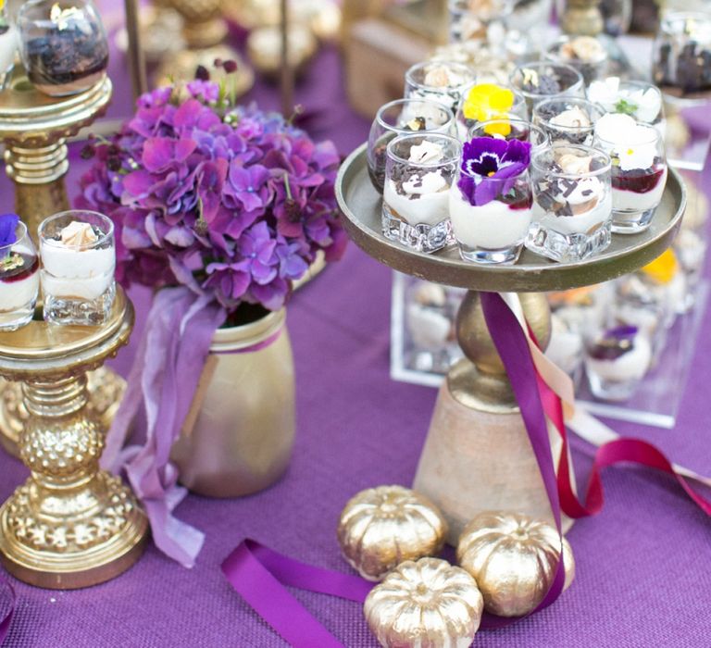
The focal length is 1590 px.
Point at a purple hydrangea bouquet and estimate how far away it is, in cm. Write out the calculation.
Location: (203, 255)
Edge pixels: (158, 547), (229, 69)
Size in pixels = √((229 − 158)² + (547 − 69)²) = 483 px
Actual size ≈ 33.8 cm
Distance = focal length × actual size / size in pixels = 1590 × 33.8 / 483 = 111.3 cm
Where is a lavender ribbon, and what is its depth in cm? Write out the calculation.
Location: (165, 411)
Edge pixels: (156, 544), (176, 289)
Size in pixels = √((176 − 156)² + (544 − 289)²) = 256 px
Actual size ≈ 18.4 cm
Distance = focal length × actual size / size in pixels = 1590 × 18.4 / 256 = 114.3 cm
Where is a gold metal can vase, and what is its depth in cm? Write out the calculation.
Location: (240, 413)
Edge pixels: (216, 496), (269, 313)
Size in pixels = √((269 − 216)² + (496 − 313)²) = 191 px
Actual size ≈ 13.9 cm
Distance = focal length × actual size / size in pixels = 1590 × 13.9 / 191 = 115.7 cm
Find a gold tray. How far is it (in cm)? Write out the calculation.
Location: (528, 264)
Edge pixels: (347, 230), (661, 253)
Size in pixels = √((661 − 347)² + (253 − 230)²) = 315 px
Actual size ≈ 20.0 cm
Distance = focal length × actual size / size in pixels = 1590 × 20.0 / 315 = 101.0 cm
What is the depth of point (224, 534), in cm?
117.0
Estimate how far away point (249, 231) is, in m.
1.098
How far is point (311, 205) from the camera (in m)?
1.120
